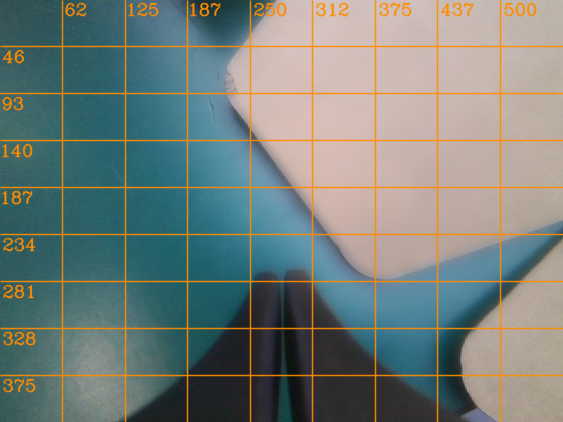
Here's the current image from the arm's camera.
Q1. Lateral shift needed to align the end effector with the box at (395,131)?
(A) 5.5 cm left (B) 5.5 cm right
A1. (B)

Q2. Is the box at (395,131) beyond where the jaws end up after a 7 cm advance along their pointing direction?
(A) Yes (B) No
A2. (A)

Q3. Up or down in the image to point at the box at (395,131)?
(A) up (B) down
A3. (A)

